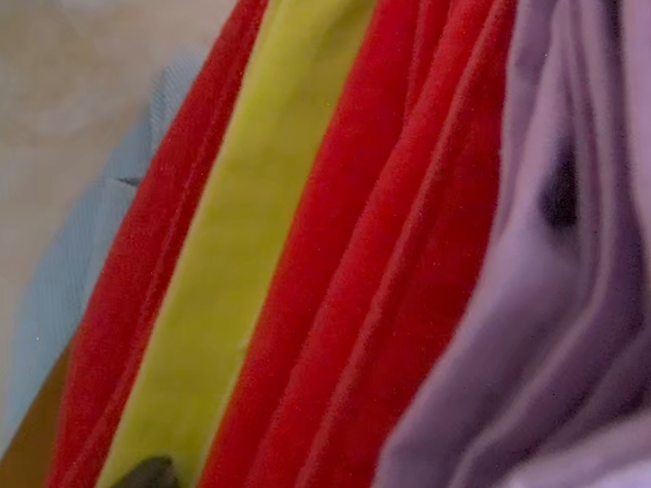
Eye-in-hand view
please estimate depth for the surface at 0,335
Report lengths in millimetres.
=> 210 mm
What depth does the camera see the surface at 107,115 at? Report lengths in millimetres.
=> 227 mm
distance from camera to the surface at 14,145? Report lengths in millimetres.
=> 220 mm
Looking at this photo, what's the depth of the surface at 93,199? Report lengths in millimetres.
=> 221 mm
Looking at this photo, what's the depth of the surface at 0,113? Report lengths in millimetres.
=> 221 mm
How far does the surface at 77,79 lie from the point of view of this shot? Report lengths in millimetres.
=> 228 mm
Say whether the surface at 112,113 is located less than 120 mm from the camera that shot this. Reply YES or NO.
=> NO
